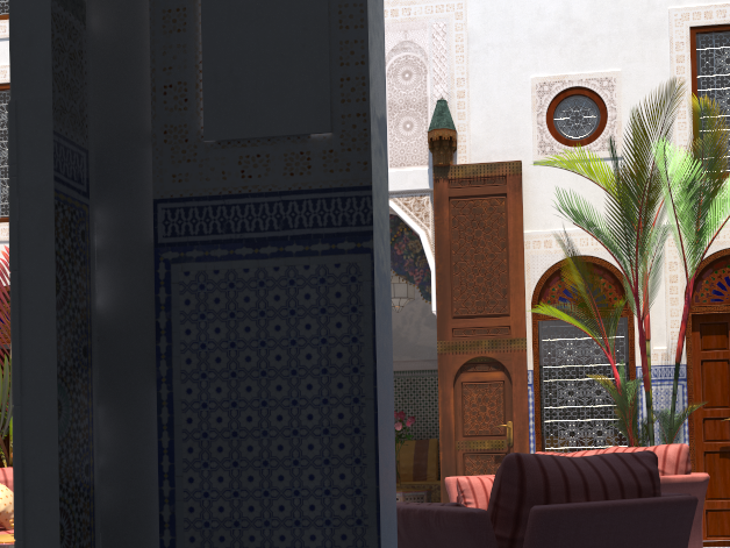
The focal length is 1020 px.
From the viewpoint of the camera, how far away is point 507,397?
6.39m

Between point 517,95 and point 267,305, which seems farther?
point 517,95

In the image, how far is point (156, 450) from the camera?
79.6 inches

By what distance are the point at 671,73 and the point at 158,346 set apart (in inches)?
208

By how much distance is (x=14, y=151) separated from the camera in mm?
1842

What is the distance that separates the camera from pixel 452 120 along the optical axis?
22.2 ft

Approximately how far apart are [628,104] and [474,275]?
1.45 metres

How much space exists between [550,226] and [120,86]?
15.5 feet

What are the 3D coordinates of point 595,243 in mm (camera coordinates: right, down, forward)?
(1466, -195, 6478)

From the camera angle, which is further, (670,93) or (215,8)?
(670,93)

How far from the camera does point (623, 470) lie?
2643mm

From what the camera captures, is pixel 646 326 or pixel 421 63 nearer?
pixel 646 326

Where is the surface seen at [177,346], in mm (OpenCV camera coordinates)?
(-366, 143, 2032)

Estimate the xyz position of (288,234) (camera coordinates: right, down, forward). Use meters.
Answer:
(-0.15, -0.07, 2.02)

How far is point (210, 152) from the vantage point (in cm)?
208

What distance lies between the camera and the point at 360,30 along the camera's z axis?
2053 millimetres

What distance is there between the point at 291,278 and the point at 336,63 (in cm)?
42

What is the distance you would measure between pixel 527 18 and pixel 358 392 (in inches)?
210

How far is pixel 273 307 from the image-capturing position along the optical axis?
6.57 feet

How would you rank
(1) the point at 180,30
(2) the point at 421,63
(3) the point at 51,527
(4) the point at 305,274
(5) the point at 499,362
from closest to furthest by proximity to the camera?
(3) the point at 51,527
(4) the point at 305,274
(1) the point at 180,30
(5) the point at 499,362
(2) the point at 421,63

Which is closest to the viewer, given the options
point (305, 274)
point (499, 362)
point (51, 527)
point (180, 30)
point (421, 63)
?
point (51, 527)

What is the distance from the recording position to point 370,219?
6.52 ft

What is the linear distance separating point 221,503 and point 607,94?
525 centimetres
